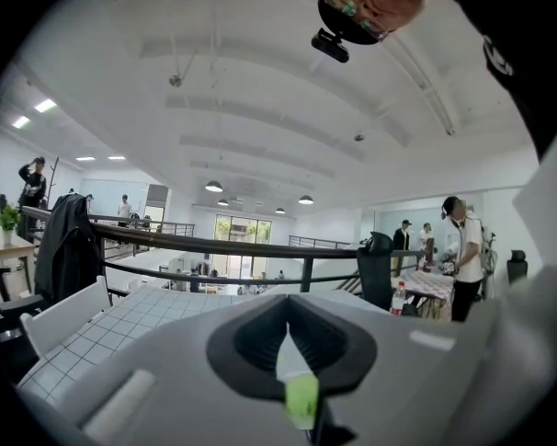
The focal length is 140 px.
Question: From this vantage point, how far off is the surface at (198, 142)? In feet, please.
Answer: 10.9 ft

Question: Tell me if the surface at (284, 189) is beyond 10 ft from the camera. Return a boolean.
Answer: true

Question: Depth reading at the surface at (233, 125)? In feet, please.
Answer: 9.6 ft

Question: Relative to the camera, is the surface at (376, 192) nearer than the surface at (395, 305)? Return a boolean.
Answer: false

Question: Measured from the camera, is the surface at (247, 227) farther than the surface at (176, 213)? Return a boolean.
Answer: true

